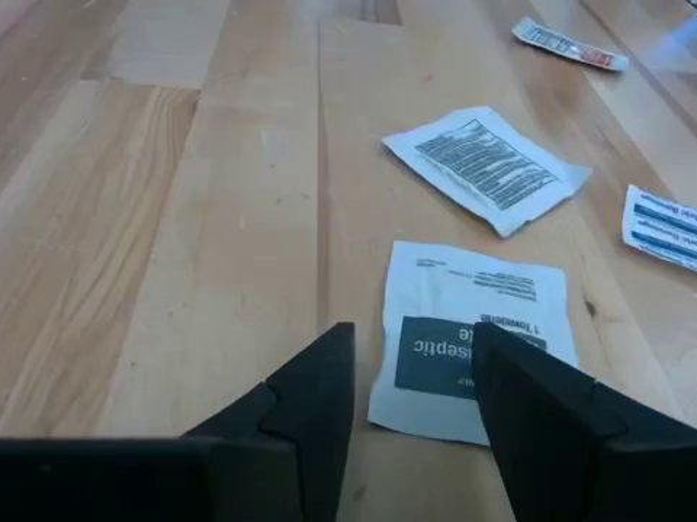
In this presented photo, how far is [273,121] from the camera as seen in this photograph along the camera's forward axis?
0.18 metres

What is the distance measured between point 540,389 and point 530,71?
0.21 m

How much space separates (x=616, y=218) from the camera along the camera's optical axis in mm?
164

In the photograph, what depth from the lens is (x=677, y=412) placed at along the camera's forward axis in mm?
115

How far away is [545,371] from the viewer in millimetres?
77

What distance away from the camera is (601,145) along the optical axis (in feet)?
0.64

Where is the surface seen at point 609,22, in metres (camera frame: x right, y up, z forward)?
(0.169, 0.155, 0.295)

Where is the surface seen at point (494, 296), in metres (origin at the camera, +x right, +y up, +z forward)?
(0.042, -0.010, 0.132)

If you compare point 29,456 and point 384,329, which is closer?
point 29,456

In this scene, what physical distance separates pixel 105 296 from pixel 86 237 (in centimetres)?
2.3

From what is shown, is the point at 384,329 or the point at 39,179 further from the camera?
the point at 39,179

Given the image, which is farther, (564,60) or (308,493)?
(564,60)

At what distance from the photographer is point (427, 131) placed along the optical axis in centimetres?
18.4

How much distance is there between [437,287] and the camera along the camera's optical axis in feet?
0.44

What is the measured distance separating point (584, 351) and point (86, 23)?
23.8 cm

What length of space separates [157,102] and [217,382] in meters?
0.12

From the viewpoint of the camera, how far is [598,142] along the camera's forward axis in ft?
0.64

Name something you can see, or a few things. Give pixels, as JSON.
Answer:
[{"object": "dark-printed antiseptic packet", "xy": [463, 357]}]
